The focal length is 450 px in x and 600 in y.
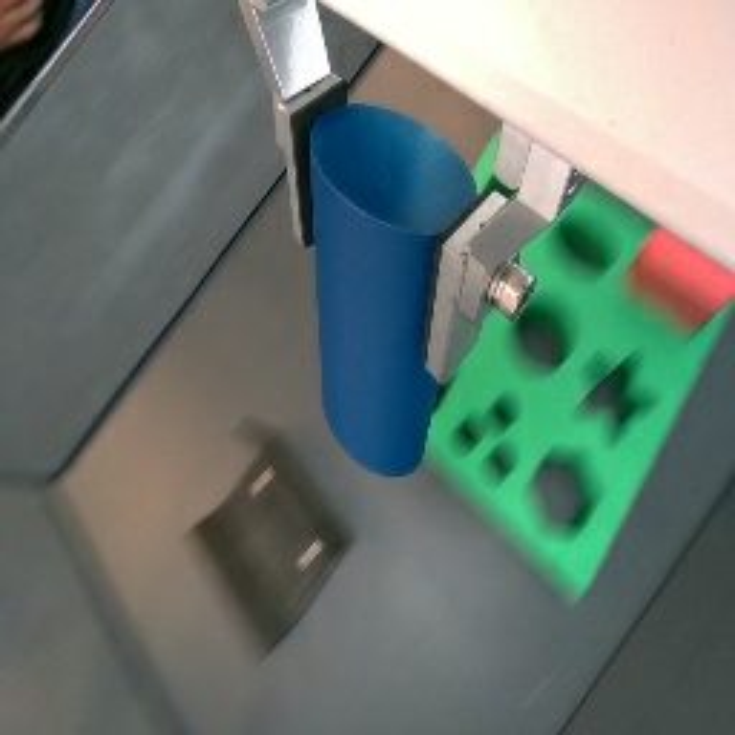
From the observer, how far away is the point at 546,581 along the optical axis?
400mm

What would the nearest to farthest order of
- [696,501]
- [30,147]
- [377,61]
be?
[696,501], [30,147], [377,61]

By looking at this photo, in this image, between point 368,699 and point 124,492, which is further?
point 124,492

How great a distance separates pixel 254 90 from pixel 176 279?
18.5 centimetres

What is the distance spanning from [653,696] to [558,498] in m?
0.13

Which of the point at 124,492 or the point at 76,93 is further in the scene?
the point at 124,492

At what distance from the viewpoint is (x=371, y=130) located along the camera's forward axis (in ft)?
0.45

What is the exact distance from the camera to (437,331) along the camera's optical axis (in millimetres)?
123

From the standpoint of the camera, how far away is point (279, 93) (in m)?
0.13

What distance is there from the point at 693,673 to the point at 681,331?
0.20 metres

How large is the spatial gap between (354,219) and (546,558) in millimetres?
321

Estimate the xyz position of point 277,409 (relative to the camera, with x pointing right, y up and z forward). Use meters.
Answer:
(-0.089, -0.034, 0.485)

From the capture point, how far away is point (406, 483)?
442 millimetres

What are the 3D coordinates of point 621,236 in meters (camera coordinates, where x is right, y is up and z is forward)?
(0.233, 0.087, 0.394)

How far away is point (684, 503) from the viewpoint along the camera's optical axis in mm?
388

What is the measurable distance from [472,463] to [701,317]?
19.7cm

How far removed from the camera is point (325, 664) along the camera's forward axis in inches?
16.77

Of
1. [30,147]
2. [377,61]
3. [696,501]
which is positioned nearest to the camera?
[696,501]

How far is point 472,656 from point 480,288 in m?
0.37

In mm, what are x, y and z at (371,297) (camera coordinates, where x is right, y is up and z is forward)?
(4, 15, 128)

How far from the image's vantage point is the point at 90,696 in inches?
16.90

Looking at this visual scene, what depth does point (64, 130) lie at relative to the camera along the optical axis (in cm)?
45.4

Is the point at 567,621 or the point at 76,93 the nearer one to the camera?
the point at 567,621
